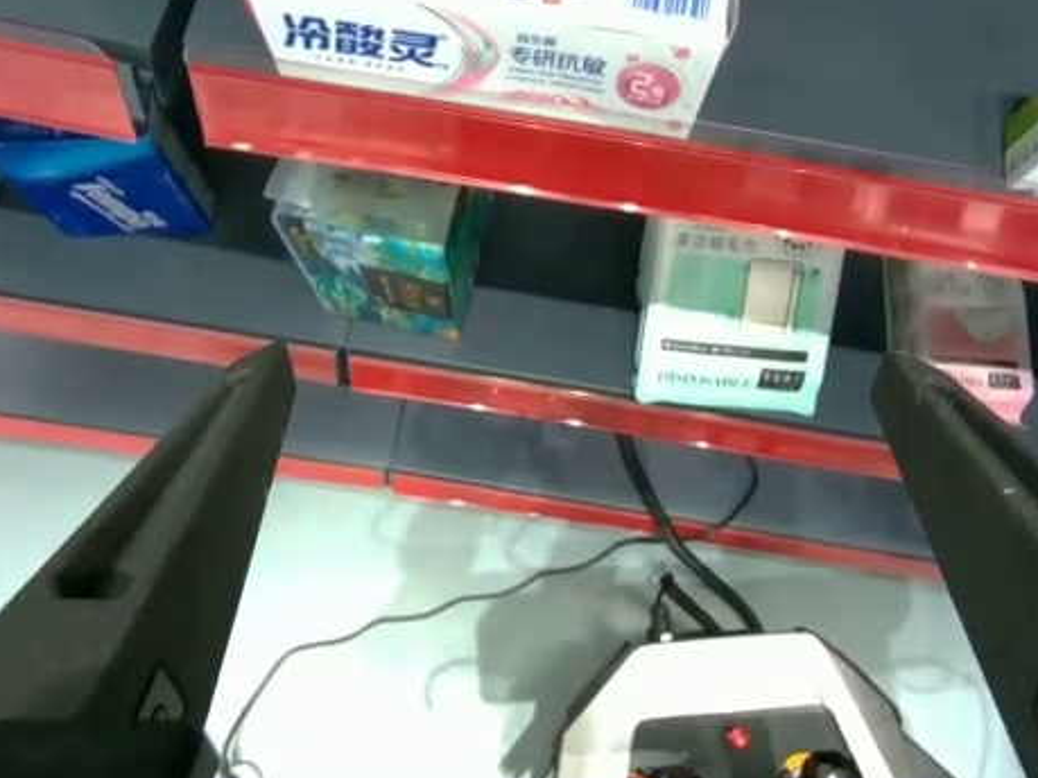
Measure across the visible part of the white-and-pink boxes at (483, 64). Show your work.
Actual size ≈ 19.0 cm
Edge pixels: (274, 64), (718, 64)
Size in pixels = 718 - 274 = 444 px
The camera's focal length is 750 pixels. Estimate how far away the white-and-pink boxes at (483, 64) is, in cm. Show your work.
Distance from the camera = focal length × actual size / size in pixels = 750 × 19.0 / 444 = 32.1 cm
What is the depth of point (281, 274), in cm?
73.2
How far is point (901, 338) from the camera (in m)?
0.747
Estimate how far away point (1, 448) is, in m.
1.197
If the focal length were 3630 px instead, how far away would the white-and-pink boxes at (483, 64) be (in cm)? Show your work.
Distance from the camera = focal length × actual size / size in pixels = 3630 × 19.0 / 444 = 155.3 cm
